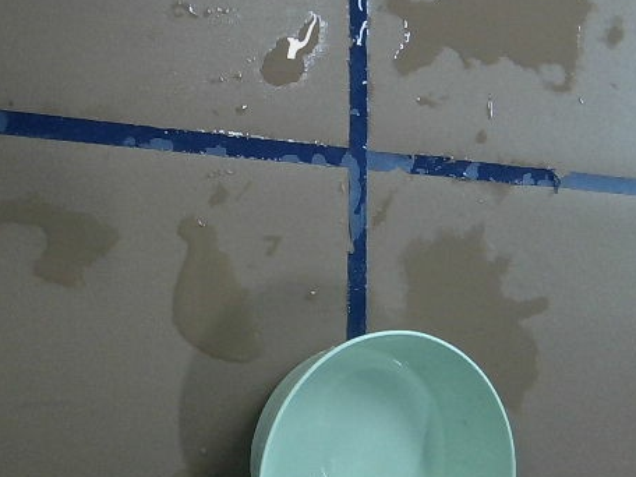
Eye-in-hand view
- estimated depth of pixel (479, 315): 345 mm
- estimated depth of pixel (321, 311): 309 mm
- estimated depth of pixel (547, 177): 368 mm
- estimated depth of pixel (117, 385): 270 mm
